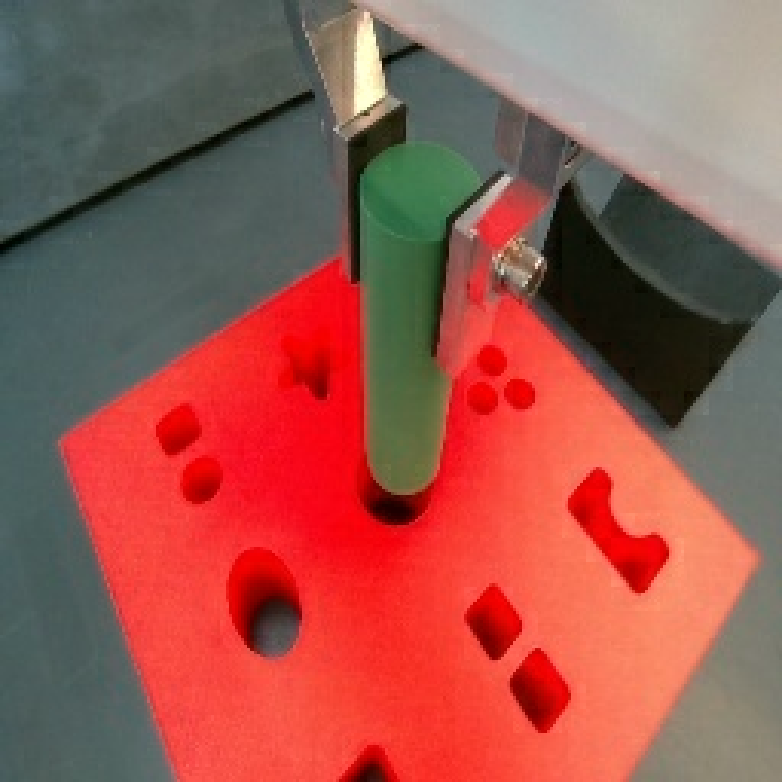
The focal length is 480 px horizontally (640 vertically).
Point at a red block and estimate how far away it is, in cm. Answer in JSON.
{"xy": [337, 554], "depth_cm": 20.3}
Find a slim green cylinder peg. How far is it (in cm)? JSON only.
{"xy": [407, 322], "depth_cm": 13.4}
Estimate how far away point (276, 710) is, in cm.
17.6
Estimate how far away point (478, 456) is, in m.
0.226
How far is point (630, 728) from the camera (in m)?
0.177
